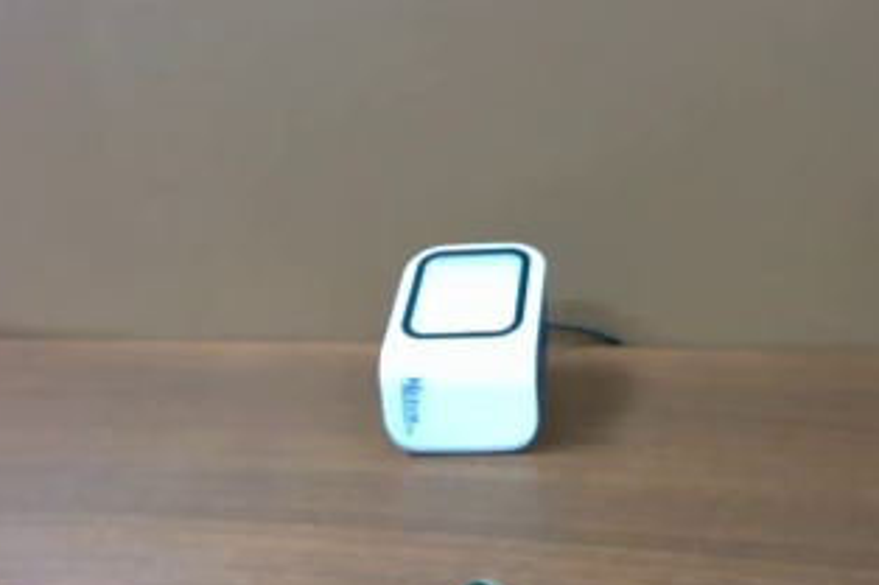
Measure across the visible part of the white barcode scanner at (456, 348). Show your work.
Physical span ≈ 9.0 cm
Endpoints: (384, 348), (541, 348)
Apparent span = 541 - 384 = 157 px
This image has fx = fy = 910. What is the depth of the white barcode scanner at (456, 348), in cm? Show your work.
Distance from the camera = focal length * physical span / apparent span = 910 * 9.0 / 157 = 52.2 cm
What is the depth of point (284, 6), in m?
0.589
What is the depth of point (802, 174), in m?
0.574
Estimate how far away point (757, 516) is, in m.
0.447
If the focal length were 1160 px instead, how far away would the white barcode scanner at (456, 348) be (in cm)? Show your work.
Distance from the camera = focal length * physical span / apparent span = 1160 * 9.0 / 157 = 66.5 cm
